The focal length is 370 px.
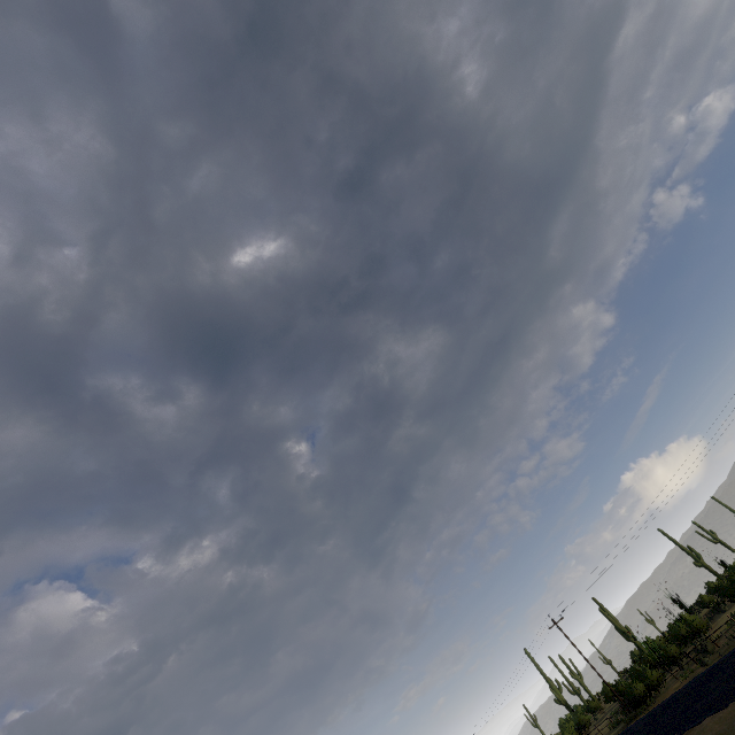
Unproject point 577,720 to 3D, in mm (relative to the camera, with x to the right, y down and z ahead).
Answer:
(27500, 46335, 48219)

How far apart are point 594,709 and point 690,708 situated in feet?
157

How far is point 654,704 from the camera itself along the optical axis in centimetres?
2816

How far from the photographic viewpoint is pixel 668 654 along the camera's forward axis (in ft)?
108

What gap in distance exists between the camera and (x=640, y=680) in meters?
29.9

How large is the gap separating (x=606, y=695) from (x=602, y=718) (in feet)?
14.0

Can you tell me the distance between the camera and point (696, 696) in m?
20.2

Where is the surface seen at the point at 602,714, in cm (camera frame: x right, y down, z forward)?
(3125, 4623, 4891)

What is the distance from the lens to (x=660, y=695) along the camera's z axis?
28.8 meters

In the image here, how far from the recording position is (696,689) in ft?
70.4

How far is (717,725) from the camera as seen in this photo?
15094mm

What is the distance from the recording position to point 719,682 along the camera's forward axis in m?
18.9

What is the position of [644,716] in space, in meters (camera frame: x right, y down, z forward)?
(20.39, 25.62, 27.02)

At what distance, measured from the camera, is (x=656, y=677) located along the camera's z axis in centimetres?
2959
